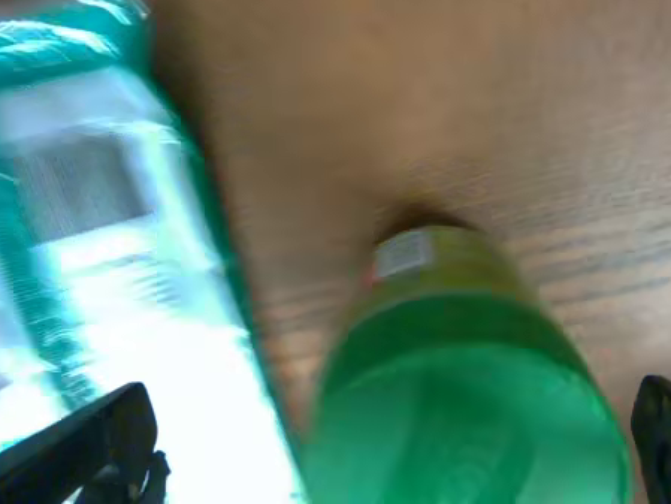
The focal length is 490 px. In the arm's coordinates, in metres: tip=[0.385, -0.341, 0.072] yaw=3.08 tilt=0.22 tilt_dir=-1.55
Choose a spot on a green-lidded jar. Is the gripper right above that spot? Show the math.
Green-lidded jar: at (464, 385)
Where the gripper would land: (391, 407)
Error right in the picture ≈ 0.014 m
Error up in the picture ≈ 0.007 m
Picture right, in the arm's axes = (cos(yaw), sin(yaw)) = (cos(3.08), sin(3.08)) = (-0.998, 0.062)
Picture up, in the arm's axes = (-sin(yaw), cos(yaw)) = (-0.062, -0.998)
Move = error right * picture right + error up * picture up = 0.014 * (-0.998, 0.062) + 0.007 * (-0.062, -0.998) = (-0.014, -0.006) m
Target = tip + move = (0.385, -0.341) + (-0.014, -0.006) = (0.371, -0.347) m
Distance to move = sqrt((-0.014)^2 + (-0.006)^2) = 0.015 m
Lined up (within 0.02 m)? 0.015 < 0.02, so yes
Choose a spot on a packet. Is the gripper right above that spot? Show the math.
Packet: at (54, 235)
Where the gripper would land: (391, 407)
Error right in the picture ≈ -0.109 m
Error up in the picture ≈ 0.017 m
Picture right, in the arm's axes = (cos(yaw), sin(yaw)) = (cos(3.08), sin(3.08)) = (-0.998, 0.062)
Picture up, in the arm's axes = (-sin(yaw), cos(yaw)) = (-0.062, -0.998)
Move = error right * picture right + error up * picture up = -0.109 * (-0.998, 0.062) + 0.017 * (-0.062, -0.998) = (0.108, -0.024) m
Target = tip + move = (0.385, -0.341) + (0.108, -0.024) = (0.493, -0.365) m
Distance to move = sqrt(0.108^2 + (-0.024)^2) = 0.111 m
Lined up (within 0.02 m)? 0.111 >= 0.02, so no
